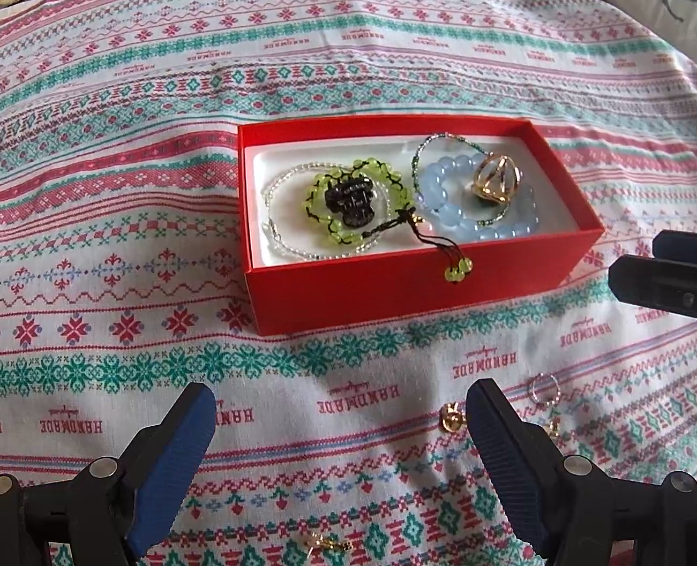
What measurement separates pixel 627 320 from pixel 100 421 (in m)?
0.31

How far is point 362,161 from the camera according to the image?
0.20 meters

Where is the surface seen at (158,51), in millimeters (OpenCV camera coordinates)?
(-181, -220, 298)

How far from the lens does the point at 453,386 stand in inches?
7.25

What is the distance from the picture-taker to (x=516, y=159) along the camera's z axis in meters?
0.22

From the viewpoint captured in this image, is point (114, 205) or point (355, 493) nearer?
point (355, 493)

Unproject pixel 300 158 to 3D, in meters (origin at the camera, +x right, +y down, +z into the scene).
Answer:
(-0.025, -0.066, 0.203)

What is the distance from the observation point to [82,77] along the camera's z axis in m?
0.28

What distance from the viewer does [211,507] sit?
0.14 metres

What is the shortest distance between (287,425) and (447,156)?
0.545 ft

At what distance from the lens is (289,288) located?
158mm

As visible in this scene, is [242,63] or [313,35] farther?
[313,35]

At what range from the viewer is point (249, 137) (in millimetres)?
196

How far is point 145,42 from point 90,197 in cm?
20.6

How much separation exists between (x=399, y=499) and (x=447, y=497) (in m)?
0.02

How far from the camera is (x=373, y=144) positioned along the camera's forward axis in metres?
0.21

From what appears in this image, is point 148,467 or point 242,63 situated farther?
point 242,63

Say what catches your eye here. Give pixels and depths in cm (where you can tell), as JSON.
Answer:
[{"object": "red box", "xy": [397, 290], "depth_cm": 17.7}, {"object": "gold ornament", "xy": [496, 178], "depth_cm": 20.3}, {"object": "gold charm", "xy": [330, 544], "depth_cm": 14.4}, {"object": "green bead bracelet", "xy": [314, 206]}, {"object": "blue bead bracelet", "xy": [456, 215]}, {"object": "silver ring", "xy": [543, 389]}]
